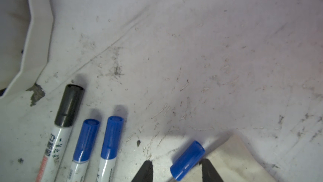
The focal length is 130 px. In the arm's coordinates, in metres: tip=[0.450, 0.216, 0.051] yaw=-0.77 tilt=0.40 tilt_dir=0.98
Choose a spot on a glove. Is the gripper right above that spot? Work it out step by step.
Glove: pixel (231, 179)
Spot straight below the gripper: (176, 148)
Offset right in the picture ~ 0.052 m
Offset up in the picture ~ -0.026 m
Picture right, in the arm's axes = (cos(yaw), sin(yaw)) = (cos(-0.77), sin(-0.77)) = (0.718, -0.696)
Picture up, in the arm's axes = (-sin(yaw), cos(yaw)) = (0.696, 0.718)
Move = offset right * picture right + offset up * picture up = 0.052 * (0.718, -0.696) + (-0.026) * (0.696, 0.718) = (0.019, -0.055) m
Goal = tip + move = (0.450, 0.216) + (0.019, -0.055) = (0.469, 0.161) m
Distance to move = sqrt(0.019**2 + (-0.055)**2) = 0.058 m
Lined up (within 0.02 m)? 0.058 >= 0.02, so no
